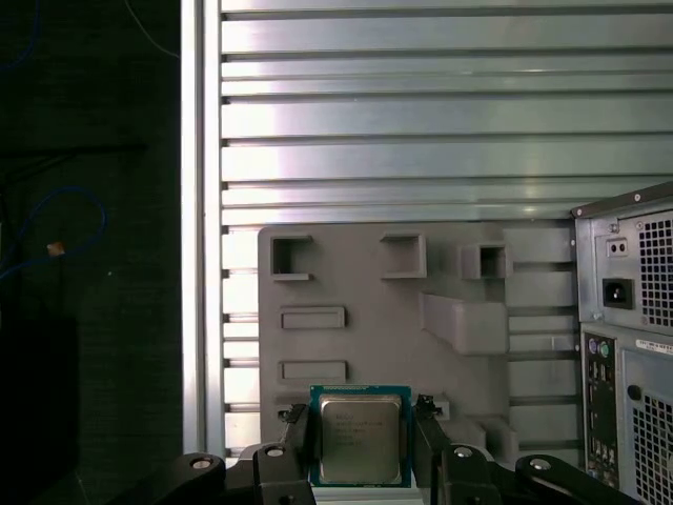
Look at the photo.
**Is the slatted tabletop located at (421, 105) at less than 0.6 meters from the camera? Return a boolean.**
True

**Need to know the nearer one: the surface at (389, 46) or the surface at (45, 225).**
surface at (389, 46)

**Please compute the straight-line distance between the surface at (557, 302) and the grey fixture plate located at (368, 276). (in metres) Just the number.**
0.174

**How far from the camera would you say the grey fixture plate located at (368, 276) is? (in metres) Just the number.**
0.370

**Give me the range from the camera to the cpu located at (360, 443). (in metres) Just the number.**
0.152

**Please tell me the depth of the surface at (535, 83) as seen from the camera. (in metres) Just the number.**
0.383

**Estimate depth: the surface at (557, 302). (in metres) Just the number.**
0.375

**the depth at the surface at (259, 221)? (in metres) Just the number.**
0.381

